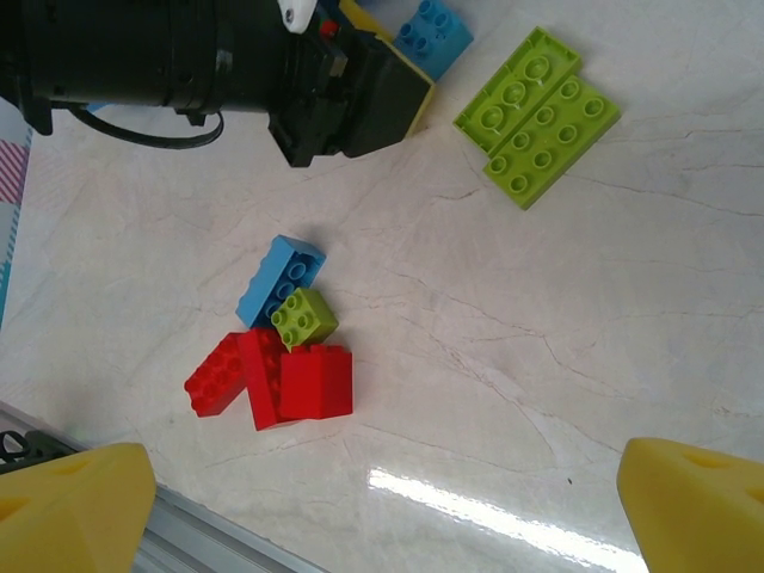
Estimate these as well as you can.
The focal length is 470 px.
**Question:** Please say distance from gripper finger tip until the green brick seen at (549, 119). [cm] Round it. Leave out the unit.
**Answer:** 20

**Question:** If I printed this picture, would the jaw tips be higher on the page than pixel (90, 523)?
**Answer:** yes

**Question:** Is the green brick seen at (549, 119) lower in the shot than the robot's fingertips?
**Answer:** no

